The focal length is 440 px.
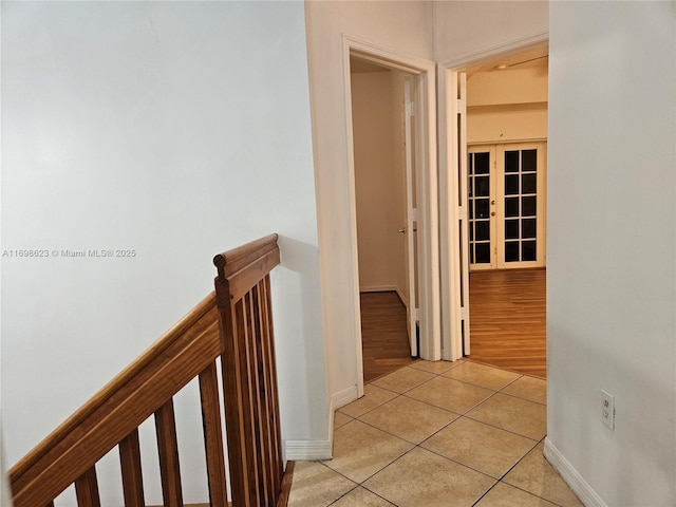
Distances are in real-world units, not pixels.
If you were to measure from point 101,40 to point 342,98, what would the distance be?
1.26 metres

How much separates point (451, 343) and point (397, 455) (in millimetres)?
1309

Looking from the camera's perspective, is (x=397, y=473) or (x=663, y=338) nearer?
(x=663, y=338)

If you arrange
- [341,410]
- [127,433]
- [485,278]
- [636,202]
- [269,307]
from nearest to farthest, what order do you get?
[127,433] < [636,202] < [269,307] < [341,410] < [485,278]

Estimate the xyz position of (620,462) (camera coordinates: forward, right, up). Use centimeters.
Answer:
(152, 98, -72)

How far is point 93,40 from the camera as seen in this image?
2070mm

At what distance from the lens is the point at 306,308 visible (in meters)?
2.11

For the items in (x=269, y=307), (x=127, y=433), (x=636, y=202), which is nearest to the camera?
(x=127, y=433)

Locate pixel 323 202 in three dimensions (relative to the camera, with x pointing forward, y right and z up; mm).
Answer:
(2477, -80, 289)

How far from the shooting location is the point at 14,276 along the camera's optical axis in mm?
2195

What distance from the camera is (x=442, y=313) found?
10.9ft

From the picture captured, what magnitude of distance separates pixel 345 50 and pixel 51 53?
151cm

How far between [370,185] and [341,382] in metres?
3.72

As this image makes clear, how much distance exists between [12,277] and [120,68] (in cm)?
117

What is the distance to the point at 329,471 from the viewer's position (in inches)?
81.7

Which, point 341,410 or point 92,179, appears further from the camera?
point 341,410

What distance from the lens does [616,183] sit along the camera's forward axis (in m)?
1.47

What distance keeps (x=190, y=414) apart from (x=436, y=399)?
1.46m

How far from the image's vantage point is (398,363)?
338 cm

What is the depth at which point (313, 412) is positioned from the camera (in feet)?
7.02

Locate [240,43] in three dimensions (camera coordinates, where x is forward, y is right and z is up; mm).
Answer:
(2012, -447, 960)

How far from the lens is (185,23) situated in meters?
2.02

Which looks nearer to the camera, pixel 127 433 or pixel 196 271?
pixel 127 433
